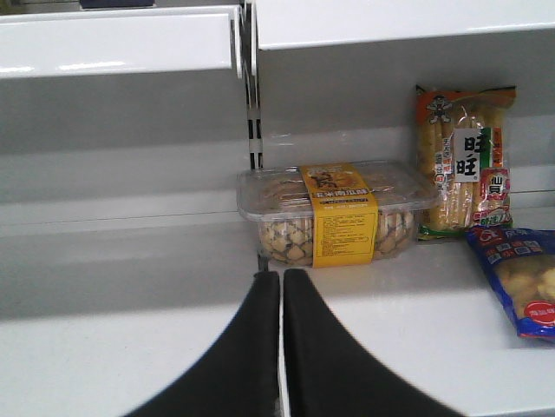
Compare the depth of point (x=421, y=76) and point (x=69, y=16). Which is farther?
point (x=421, y=76)
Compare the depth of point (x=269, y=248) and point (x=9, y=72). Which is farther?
point (x=269, y=248)
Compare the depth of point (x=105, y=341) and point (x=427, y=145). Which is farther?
point (x=427, y=145)
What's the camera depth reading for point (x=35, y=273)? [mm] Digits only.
552
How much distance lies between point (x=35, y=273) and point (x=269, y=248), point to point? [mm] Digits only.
302
